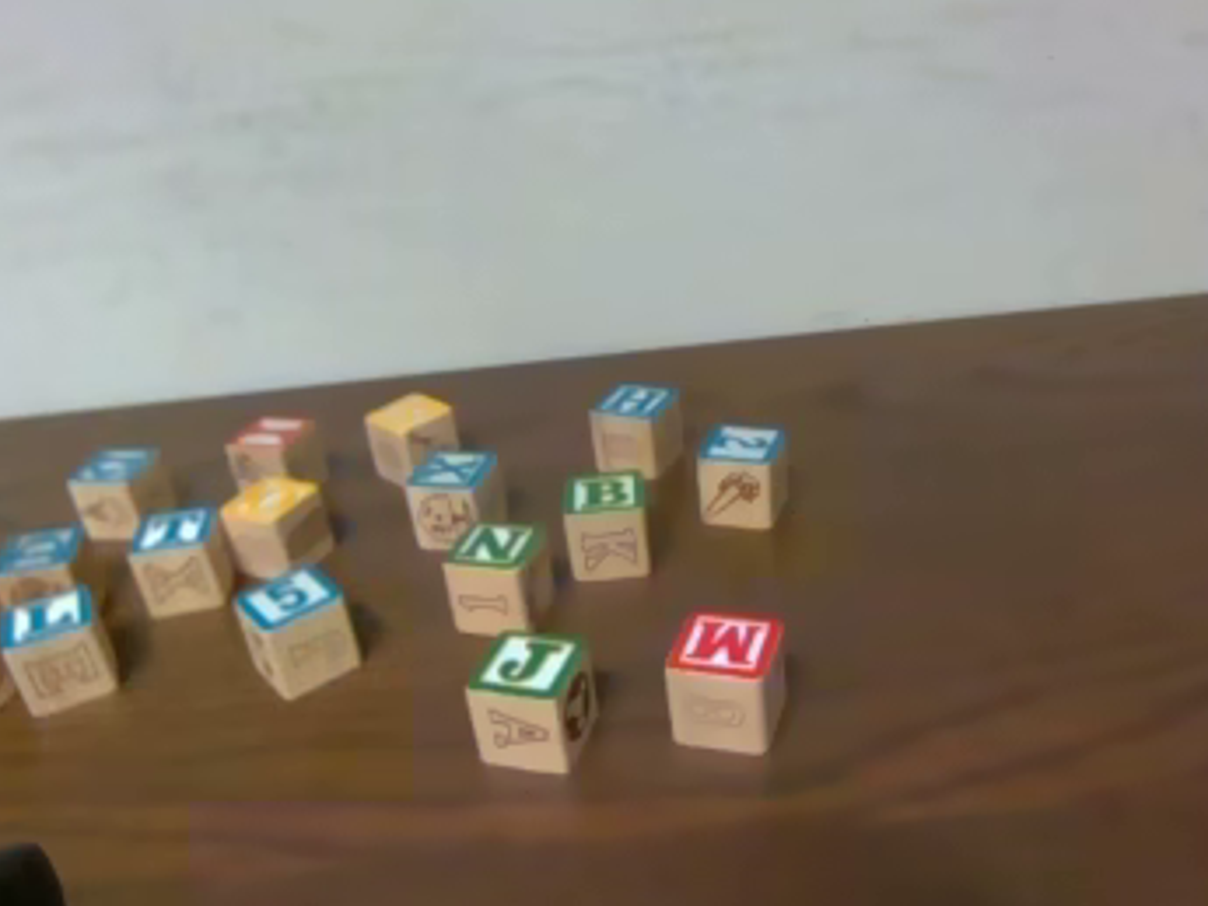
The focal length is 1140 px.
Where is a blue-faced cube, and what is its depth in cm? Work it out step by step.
Position in the image: (744, 453)
Opposite edges: (742, 428), (742, 526)
Size in pixels = 526 - 428 = 98 px
Actual size: about 3.8 cm
Distance from the camera = focal length * actual size / size in pixels = 1140 * 3.8 / 98 = 44.2 cm
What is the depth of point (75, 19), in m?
0.528
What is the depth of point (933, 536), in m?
0.432
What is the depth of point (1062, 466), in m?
0.464
